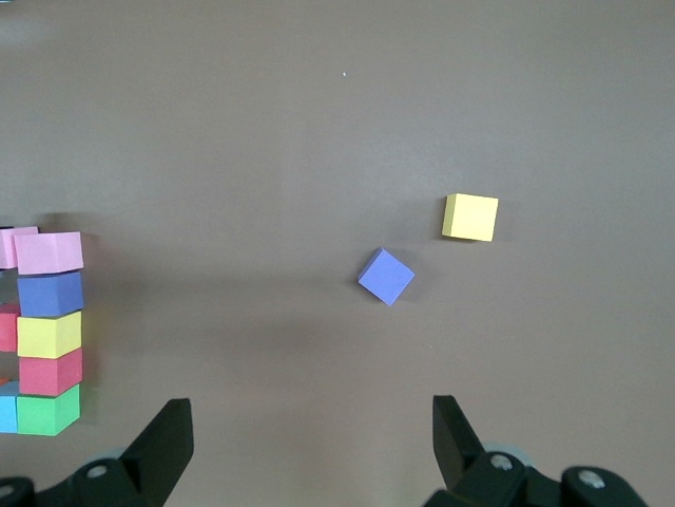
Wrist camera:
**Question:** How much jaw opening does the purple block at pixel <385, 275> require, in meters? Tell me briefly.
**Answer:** Somewhere near 0.065 metres.

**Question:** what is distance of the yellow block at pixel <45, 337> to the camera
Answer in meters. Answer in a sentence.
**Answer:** That's 0.618 metres.

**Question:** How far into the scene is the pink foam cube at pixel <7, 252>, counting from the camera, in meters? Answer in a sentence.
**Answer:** The pink foam cube at pixel <7, 252> sits about 0.607 metres away.

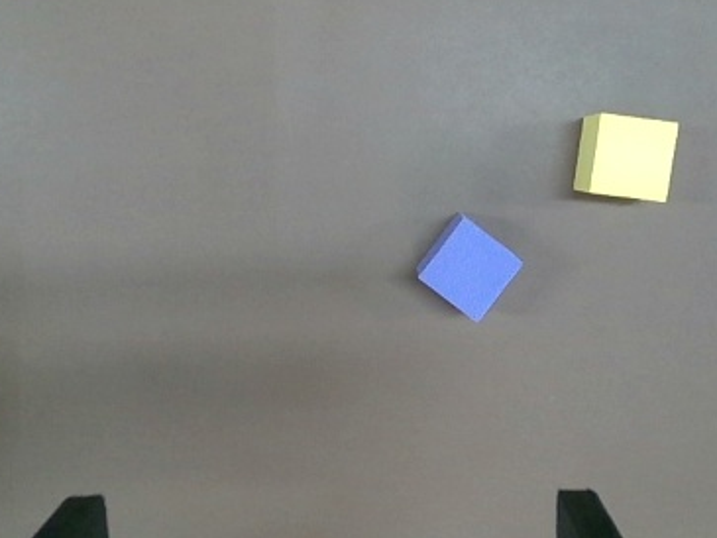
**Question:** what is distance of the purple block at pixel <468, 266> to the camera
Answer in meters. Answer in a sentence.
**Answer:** That's 0.595 metres.

